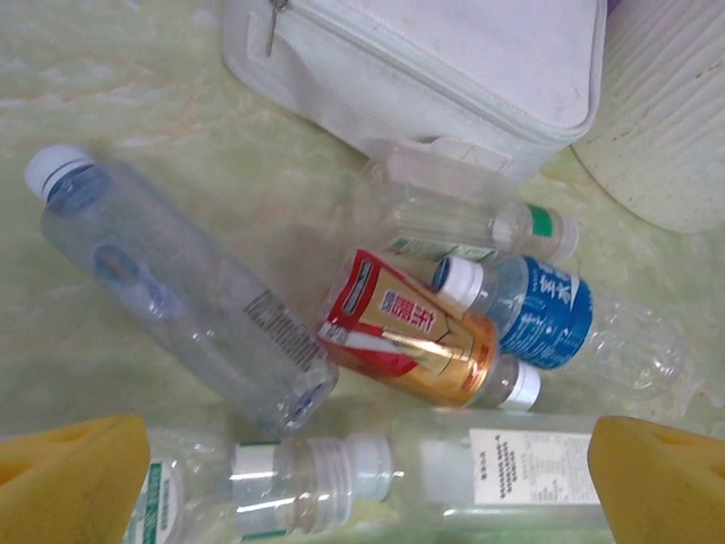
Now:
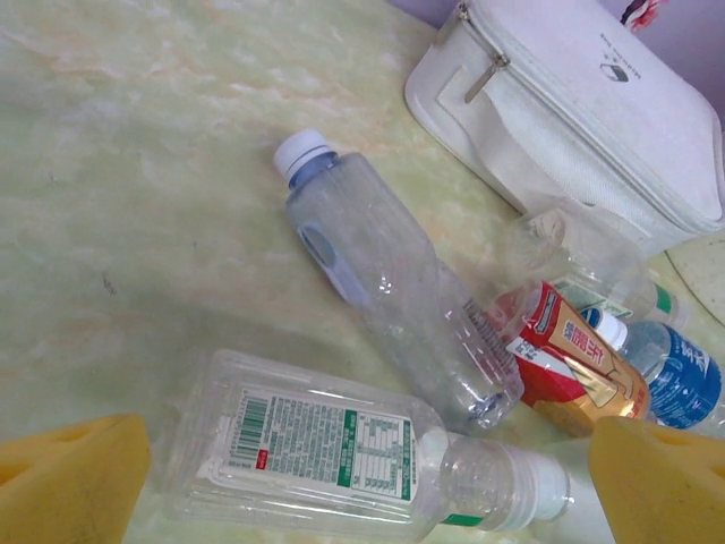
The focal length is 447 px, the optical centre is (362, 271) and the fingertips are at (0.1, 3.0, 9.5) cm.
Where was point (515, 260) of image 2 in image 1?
[363, 219]
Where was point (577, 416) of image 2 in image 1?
[417, 387]
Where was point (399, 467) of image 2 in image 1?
[140, 518]
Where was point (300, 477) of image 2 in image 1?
out of view
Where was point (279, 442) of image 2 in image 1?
out of view
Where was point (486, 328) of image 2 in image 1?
[278, 324]
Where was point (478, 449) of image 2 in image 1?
[272, 459]
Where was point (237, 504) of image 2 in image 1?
out of view
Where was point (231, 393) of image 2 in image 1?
out of view
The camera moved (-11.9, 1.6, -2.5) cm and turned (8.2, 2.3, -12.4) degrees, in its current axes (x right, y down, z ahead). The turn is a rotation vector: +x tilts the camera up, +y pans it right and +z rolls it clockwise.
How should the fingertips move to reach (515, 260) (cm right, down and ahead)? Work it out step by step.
Match in image 1: (363, 219)
Lens distortion: small
Corrected for the turn = (363, 219) rotated by (-8.2, -2.3, 12.4) degrees = (349, 282)
Shift in x = 349 - 515 = -166 px
Pixels from centre = 349 - 362 = -13 px
Depth = (focal length * move right - pixels from centre * move ahead) / shift = (447 * (-11.9) - (-13) * (-2.5)) / (-166) = (-5319.3 - 32.5) / (-166) = -5351.8 / (-166) = 32.2 cm
Right of the camera = (x - centre x) * depth / focal length = (515 - 362) * 32.2 / 447 = 11.0 cm
Down from the camera = (y - centre y) * depth / focal length = (260 - 271) * 32.2 / 447 = -0.8 cm
Offset = (right, down, depth) - fingertips = (11.0, -0.8, 32.2) - (0.1, 3.0, 9.5) = (10.9, -3.8, 22.7) cm
If I closed now, would that point be between the fingertips? no
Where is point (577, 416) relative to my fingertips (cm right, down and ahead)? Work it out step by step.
Match in image 1: (417, 387)
Lens distortion: small
Corrected for the turn = (417, 387) rotated by (-8.2, -2.3, 12.4) degrees = (367, 465)
Shift in x = 367 - 577 = -210 px
Pixels from centre = 367 - 362 = 5 px
Depth = (focal length * move right - pixels from centre * move ahead) / shift = (447 * (-11.9) - 5 * (-2.5)) / (-210) = (-5319.3 - (-12.5)) / (-210) = -5306.8 / (-210) = 25.3 cm
Right of the camera: about 12.3 cm
Down from the camera: about 8.3 cm
Offset = (right, down, depth) - fingertips = (12.3, 8.3, 25.3) - (0.1, 3.0, 9.5) = (12.2, 5.3, 15.8) cm
If I closed now, would that point be between the fingertips? no
